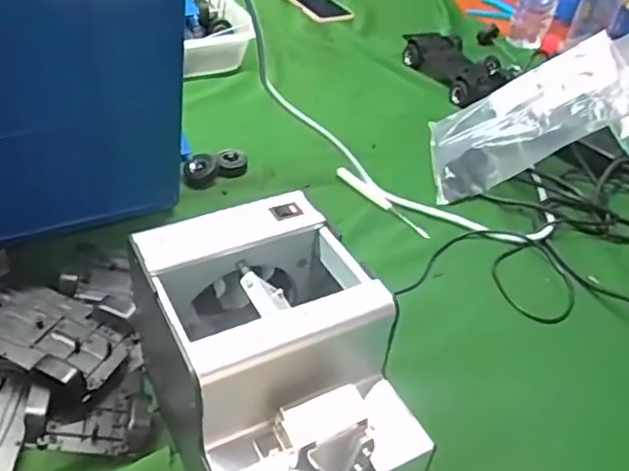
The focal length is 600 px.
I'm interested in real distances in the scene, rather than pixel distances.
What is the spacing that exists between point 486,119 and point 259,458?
507mm

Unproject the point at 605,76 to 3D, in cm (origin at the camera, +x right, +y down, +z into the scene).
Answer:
(28.5, -15.8, 60.0)

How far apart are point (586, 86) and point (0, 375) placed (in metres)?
0.595

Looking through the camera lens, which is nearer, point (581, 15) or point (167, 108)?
point (167, 108)

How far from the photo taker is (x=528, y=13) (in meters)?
1.011

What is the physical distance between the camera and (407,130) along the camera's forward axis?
77.7cm

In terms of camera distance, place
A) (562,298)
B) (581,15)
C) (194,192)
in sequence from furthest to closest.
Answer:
(581,15), (194,192), (562,298)

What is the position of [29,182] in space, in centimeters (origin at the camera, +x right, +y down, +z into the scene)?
(-24.1, -4.5, 49.2)

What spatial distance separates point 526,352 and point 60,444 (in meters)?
0.377

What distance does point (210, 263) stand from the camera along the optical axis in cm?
38.0

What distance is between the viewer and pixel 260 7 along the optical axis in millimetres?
1108

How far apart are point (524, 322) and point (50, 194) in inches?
17.00

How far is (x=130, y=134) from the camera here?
0.499m

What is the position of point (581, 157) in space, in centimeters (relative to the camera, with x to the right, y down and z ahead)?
(30.8, -9.1, 70.6)

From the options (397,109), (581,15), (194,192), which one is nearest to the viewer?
(194,192)

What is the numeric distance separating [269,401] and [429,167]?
442 millimetres

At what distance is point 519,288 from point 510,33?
648 mm

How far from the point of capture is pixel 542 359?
1.699 ft

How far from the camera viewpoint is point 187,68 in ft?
2.820

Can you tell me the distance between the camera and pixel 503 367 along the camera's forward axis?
0.529 m

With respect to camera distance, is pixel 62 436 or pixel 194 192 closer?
pixel 62 436

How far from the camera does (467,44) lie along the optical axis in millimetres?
1047

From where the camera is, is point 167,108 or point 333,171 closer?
point 167,108
